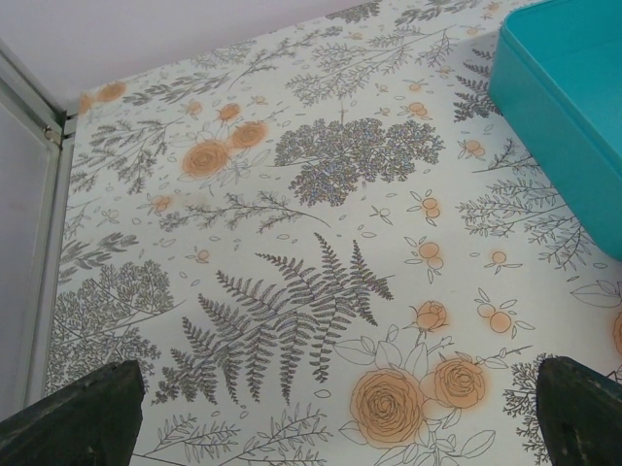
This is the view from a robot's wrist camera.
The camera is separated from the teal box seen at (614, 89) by 31 centimeters.
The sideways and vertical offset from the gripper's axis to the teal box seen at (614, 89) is 21 centimeters right and 4 centimeters up.
